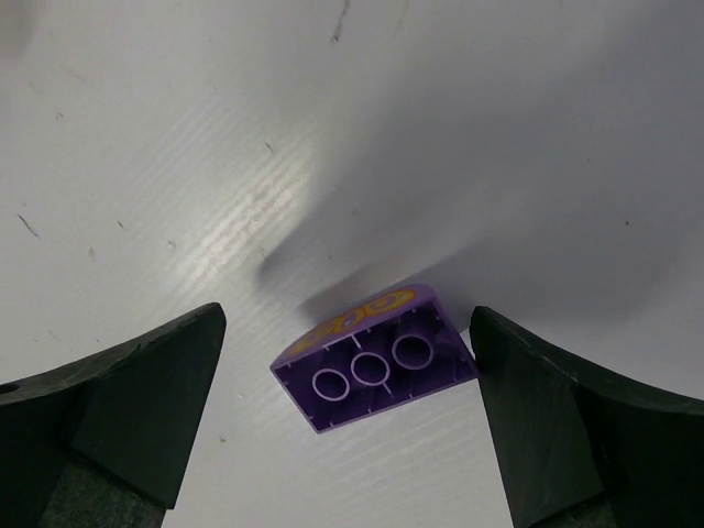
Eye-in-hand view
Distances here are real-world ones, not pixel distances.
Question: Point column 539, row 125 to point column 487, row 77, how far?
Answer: Point column 539, row 125 and point column 487, row 77 sit about 2.1 centimeters from each other.

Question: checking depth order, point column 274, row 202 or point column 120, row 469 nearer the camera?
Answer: Of point column 120, row 469 and point column 274, row 202, the one nearer the lens is point column 120, row 469.

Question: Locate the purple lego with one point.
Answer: column 376, row 363

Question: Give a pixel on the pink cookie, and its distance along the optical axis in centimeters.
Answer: The camera can't see the pink cookie from here.

